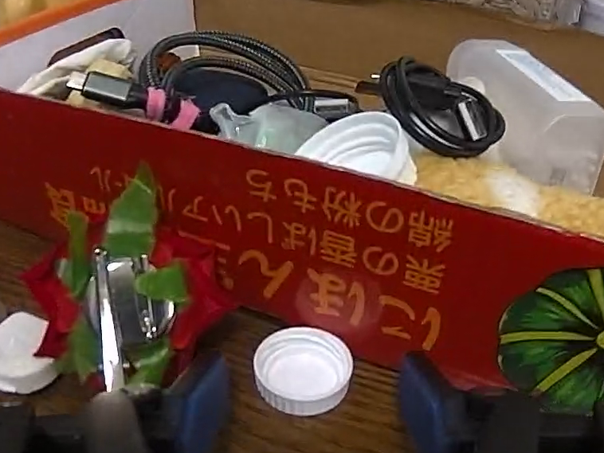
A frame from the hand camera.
estimated depth of the white cap at [302, 369]: 17.5 cm
the white cap at [302, 369] width across: 3.0 cm
the white cap at [302, 369] to the box at [394, 268] straight line: 4.3 cm
